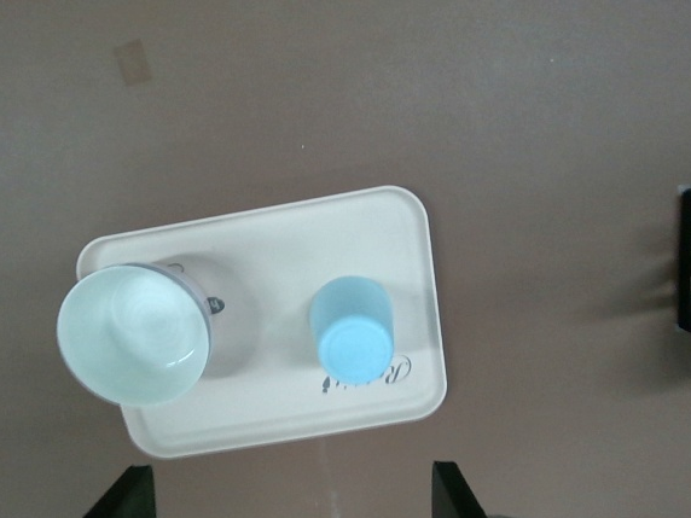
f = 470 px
Tell me the sideways offset of the white bowl at (131, 333) relative to the end effector. Measure in cm.
16.1 centimeters to the left

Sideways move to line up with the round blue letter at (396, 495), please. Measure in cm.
I don't see a round blue letter.

Should the hand be moved left or right to match up with the light blue cup at (352, 327)?
right

